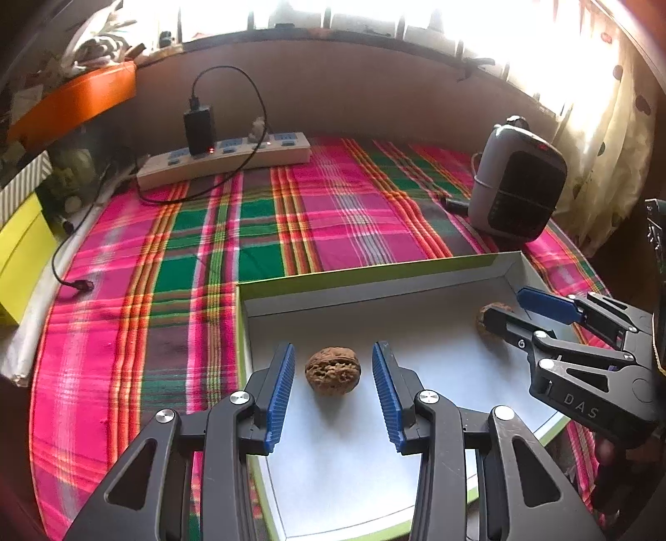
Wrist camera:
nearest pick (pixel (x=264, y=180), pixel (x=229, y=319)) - Pixel (x=229, y=319)
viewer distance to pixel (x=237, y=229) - 8.9 inches
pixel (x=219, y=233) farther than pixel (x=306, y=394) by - 3.3 inches
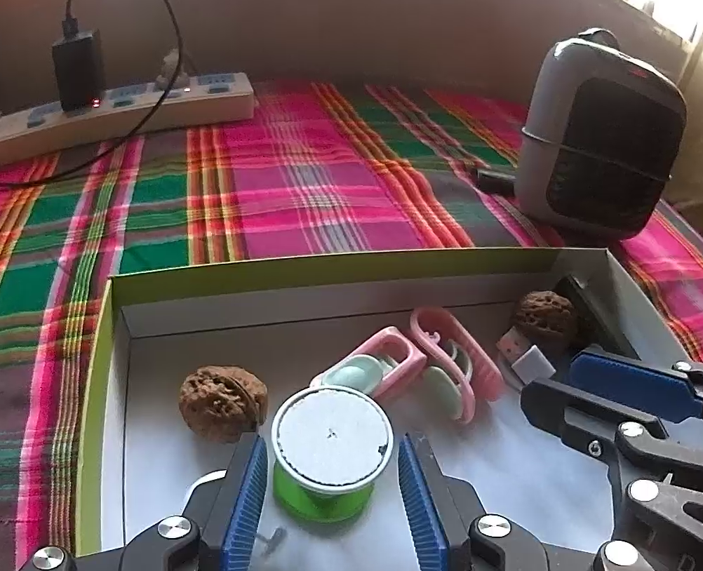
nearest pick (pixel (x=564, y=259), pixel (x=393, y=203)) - Pixel (x=564, y=259)
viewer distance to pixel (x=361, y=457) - 4.3 inches
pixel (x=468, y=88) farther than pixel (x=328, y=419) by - 16.1 inches
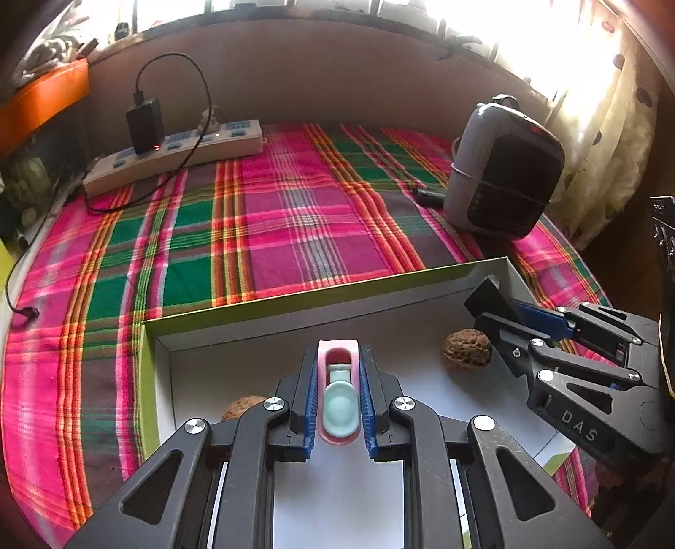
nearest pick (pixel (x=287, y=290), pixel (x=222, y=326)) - Pixel (x=222, y=326)
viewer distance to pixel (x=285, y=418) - 2.8 inches
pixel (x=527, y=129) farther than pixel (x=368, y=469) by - 1.4 inches
